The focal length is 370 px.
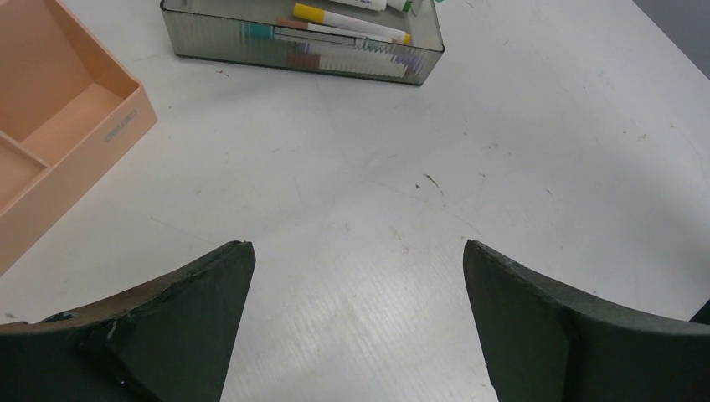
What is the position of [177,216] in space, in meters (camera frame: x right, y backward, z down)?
(-0.138, -0.272, 0.009)

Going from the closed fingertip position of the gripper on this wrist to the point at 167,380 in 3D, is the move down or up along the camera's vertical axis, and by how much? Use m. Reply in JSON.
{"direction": "down", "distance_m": 0.024}

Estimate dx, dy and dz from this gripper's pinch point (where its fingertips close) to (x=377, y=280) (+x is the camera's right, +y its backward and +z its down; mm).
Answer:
(15, -139, 42)

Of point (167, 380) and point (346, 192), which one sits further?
point (346, 192)

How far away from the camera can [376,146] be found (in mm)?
338

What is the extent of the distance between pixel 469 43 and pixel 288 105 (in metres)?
0.236

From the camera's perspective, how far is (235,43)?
12.23 inches

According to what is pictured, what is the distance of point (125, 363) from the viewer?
7.0 centimetres

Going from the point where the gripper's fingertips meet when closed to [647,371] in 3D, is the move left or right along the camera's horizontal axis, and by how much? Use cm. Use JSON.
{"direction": "right", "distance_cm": 4.5}

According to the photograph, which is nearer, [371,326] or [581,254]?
[371,326]

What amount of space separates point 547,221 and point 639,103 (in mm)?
248

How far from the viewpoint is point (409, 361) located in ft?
0.885

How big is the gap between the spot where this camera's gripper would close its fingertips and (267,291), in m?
0.142

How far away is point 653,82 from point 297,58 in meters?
0.472

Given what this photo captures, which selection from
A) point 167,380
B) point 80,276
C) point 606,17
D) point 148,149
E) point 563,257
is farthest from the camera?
point 606,17

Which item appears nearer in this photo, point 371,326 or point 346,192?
point 371,326

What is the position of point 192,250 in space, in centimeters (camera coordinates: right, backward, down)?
(-12.3, -26.6, 3.4)

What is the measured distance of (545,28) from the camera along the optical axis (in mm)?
470

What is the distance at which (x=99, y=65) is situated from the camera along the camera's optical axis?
265 millimetres

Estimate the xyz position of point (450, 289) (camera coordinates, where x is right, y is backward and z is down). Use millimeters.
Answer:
(74, -299, 70)

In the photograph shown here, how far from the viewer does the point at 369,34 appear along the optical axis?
36.9 centimetres

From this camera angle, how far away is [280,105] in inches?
13.05

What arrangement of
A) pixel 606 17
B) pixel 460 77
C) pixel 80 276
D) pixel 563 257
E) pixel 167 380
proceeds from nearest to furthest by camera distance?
pixel 167 380 < pixel 80 276 < pixel 563 257 < pixel 460 77 < pixel 606 17

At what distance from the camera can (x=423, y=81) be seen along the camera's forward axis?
37.1 centimetres

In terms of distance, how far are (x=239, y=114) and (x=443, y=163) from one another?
0.629 feet

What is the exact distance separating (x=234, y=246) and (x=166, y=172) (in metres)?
0.189

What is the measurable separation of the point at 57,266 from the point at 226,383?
13.8 cm
